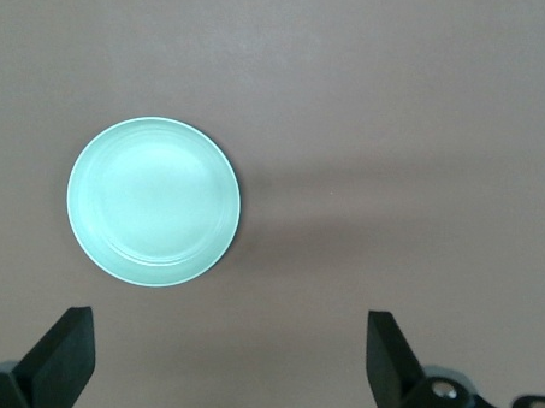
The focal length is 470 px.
Q: how wide the blue plate is?
a) 552 mm
b) 927 mm
c) 196 mm
d) 329 mm
A: c)
Q: depth of the blue plate
a) 549 mm
b) 831 mm
A: a)
